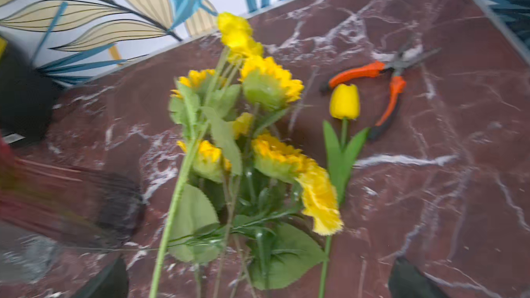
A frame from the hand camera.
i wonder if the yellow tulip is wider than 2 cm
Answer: Yes.
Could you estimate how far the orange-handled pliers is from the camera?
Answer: 34.3 cm.
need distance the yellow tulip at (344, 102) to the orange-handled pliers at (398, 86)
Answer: 7.3 cm.
